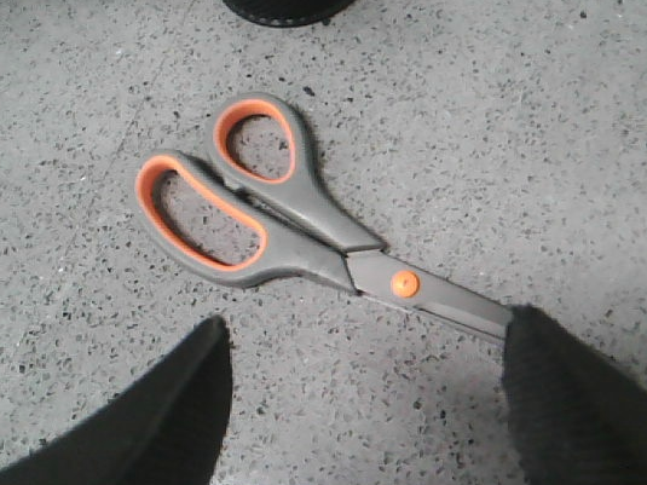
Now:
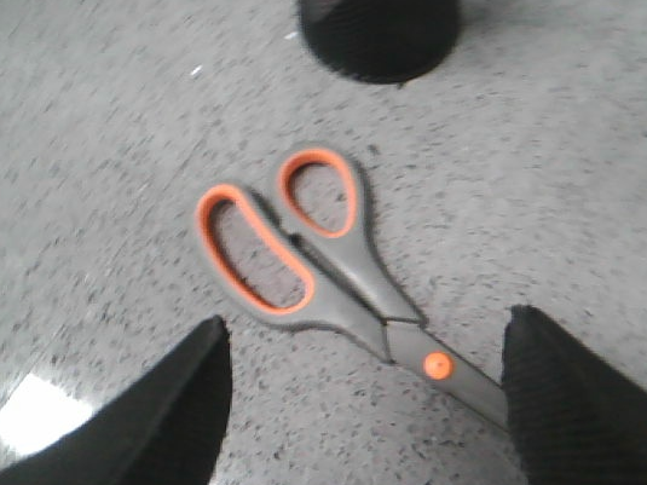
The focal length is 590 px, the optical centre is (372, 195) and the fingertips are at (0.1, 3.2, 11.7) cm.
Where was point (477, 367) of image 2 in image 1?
[445, 278]
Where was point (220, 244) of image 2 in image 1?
[169, 217]
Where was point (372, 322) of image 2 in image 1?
[332, 257]
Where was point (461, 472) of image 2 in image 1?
[448, 383]
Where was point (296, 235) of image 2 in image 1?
[242, 190]
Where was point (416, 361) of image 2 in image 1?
[383, 285]
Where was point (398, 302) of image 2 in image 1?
[356, 233]
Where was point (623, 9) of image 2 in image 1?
out of view
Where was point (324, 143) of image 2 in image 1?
[258, 94]
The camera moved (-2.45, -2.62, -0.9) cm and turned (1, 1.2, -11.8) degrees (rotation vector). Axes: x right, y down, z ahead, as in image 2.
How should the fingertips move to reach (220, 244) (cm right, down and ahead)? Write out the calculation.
Match in image 1: (169, 217)
Lens distortion: small
Corrected for the turn = (169, 217) rotated by (-1, -1.2, 11.8) degrees = (154, 184)
Disparity in x = 154 − 220 = -66 px
Pixels from centre = 154 − 372 = -218 px
Depth = (focal length × move right − pixels from centre × move ahead) ÷ disparity = (590 × (-2.45) − (-218) × (-0.9)) ÷ (-66) = (-1445.5 − 196.2) ÷ (-66) = -1641.7 ÷ (-66) = 24.9 cm
Right of the camera = (x − centre x) × depth ÷ focal length = (220 − 372) × 24.9 ÷ 590 = -6.4 cm
Down from the camera = (y − centre y) × depth ÷ focal length = (244 − 195) × 24.9 ÷ 590 = 2.1 cm
Offset = (right, down, depth) − fingertips = (-6.4, 2.1, 24.9) − (0.1, 3.2, 11.7) = (-6.5, -1.1, 13.2) cm
Is that point where the fingertips would close? no
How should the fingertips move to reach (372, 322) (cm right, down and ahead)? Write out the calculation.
Match in image 1: (332, 257)
Lens distortion: small
Corrected for the turn = (332, 257) rotated by (-1, -1.2, 11.8) degrees = (307, 257)
Disparity in x = 307 − 372 = -65 px
Pixels from centre = 307 − 372 = -65 px
Depth = (focal length × move right − pixels from centre × move ahead) ÷ disparity = (590 × (-2.45) − (-65) × (-0.9)) ÷ (-65) = (-1445.5 − 58.5) ÷ (-65) = -1504 ÷ (-65) = 23.1 cm
Right of the camera = (x − centre x) × depth ÷ focal length = (372 − 372) × 23.1 ÷ 590 = 0.0 cm
Down from the camera = (y − centre y) × depth ÷ focal length = (322 − 195) × 23.1 ÷ 590 = 5.0 cm
Offset = (right, down, depth) − fingertips = (0.0, 5.0, 23.1) − (0.1, 3.2, 11.7) = (-0.1, 1.8, 11.4) cm
Is that point where the fingertips would close? no
